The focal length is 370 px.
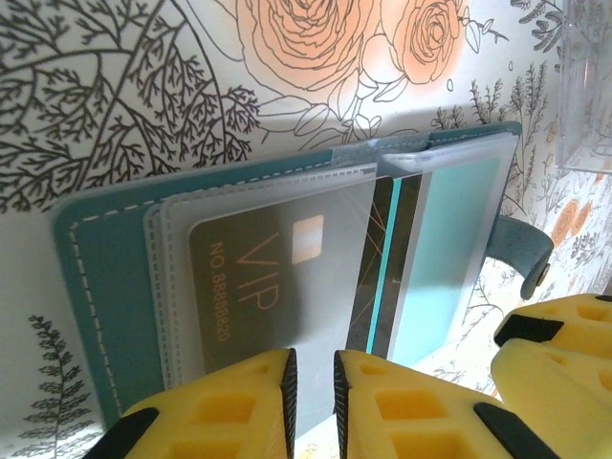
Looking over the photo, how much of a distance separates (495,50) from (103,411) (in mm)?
155

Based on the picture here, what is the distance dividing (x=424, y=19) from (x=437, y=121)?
0.032 meters

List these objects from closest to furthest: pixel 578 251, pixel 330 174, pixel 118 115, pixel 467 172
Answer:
pixel 118 115 < pixel 330 174 < pixel 467 172 < pixel 578 251

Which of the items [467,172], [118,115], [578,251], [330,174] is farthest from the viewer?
[578,251]

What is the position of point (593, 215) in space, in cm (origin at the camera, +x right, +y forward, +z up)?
(23.6, 30.6, 1.2)

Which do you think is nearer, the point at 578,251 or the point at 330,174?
the point at 330,174

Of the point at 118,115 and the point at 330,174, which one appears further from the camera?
the point at 330,174

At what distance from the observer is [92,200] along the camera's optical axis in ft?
0.209

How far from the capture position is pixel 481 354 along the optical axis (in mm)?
255

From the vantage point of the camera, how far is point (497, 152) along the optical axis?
5.07 inches

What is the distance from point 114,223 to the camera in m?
0.065

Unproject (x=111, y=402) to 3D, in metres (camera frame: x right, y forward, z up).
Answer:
(-0.044, 0.081, -0.038)

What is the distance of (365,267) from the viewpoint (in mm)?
105

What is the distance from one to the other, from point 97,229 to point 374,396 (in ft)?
0.189

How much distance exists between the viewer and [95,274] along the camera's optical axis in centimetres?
6.7

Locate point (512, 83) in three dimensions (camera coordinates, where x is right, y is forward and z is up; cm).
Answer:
(7.7, 14.1, 5.6)

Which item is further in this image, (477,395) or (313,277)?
(313,277)

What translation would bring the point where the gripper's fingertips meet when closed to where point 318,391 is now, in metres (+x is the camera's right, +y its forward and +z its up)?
(0.001, 0.024, -0.017)

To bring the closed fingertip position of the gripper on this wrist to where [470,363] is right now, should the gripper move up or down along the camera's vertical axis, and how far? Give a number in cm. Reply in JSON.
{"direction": "down", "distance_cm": 5.5}

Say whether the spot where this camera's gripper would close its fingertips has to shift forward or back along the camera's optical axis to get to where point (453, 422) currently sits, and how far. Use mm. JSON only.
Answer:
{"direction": "back", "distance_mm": 35}

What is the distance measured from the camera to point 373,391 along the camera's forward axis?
69 millimetres

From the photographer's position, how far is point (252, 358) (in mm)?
84

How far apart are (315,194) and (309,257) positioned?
0.053 feet

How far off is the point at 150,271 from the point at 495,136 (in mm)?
118

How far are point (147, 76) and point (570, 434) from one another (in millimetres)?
126

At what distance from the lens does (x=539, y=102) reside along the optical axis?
162 millimetres

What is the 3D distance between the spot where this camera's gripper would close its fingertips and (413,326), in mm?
61
